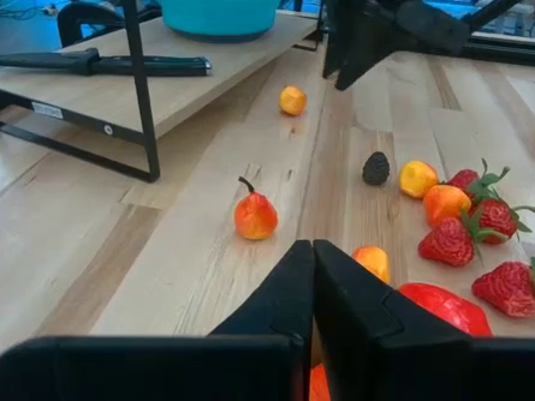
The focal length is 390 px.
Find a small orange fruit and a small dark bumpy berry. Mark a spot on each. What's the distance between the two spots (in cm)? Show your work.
Small orange fruit: at (418, 178), depth ≈ 31.3 cm
Small dark bumpy berry: at (376, 166), depth ≈ 33.0 cm
Difference across the image ≈ 3.2 cm
Depth difference = 33.0 - 31.3 = 1.7 cm
Total distance = sqrt(difference across the image^2 + depth difference^2) = sqrt(3.2^2 + 1.7^2) = 3.6 cm
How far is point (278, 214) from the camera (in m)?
0.297
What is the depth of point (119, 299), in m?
0.227
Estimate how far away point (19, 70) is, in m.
0.364
